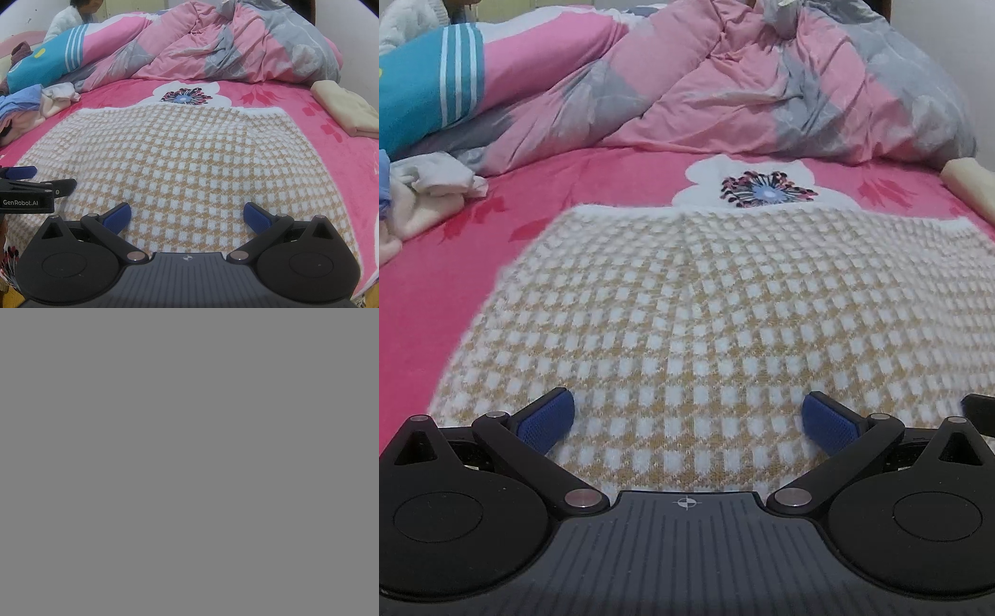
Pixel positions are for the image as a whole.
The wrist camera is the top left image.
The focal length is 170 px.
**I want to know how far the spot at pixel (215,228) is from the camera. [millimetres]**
142 mm

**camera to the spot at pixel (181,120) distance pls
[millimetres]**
226 mm

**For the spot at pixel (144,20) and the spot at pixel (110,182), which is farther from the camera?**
the spot at pixel (144,20)

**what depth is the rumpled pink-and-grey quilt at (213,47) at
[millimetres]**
482 mm

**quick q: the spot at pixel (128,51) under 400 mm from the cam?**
no

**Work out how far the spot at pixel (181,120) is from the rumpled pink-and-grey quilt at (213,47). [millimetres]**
420 mm

